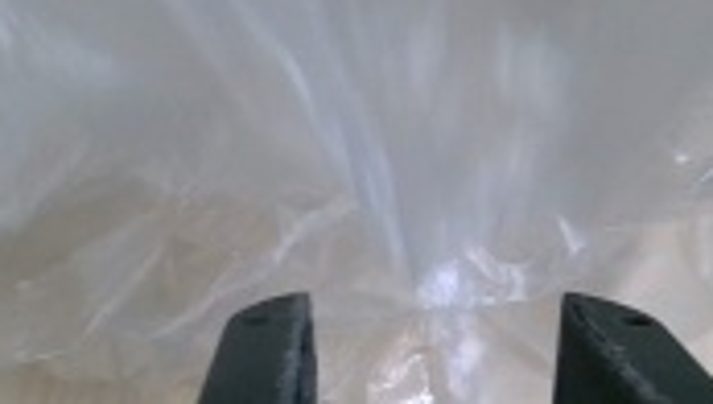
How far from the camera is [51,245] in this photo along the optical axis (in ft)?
0.543

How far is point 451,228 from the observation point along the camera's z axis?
171 millimetres

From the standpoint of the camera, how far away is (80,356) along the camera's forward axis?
160 mm

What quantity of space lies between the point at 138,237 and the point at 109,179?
0.012 m

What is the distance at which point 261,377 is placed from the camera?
0.084 meters

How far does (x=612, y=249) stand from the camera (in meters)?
0.175

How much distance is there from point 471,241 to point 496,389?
0.094ft

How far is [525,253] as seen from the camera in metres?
0.172

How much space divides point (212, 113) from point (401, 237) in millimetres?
43

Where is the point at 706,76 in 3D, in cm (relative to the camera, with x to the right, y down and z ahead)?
(7.0, -2.5, 18.4)

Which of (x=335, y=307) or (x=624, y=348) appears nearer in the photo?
(x=624, y=348)

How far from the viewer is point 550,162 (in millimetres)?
177

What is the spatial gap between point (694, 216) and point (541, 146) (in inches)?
1.33

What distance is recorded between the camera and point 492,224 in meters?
0.173

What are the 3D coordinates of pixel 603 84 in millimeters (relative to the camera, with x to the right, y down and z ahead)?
(49, -23, 181)

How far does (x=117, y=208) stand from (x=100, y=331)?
2.3 cm

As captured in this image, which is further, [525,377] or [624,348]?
[525,377]

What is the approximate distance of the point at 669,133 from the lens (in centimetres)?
18.1

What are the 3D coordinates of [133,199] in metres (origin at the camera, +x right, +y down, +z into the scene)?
(-0.042, 0.000, 0.169)

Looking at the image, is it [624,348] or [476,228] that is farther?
[476,228]

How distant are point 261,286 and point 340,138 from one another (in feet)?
0.105
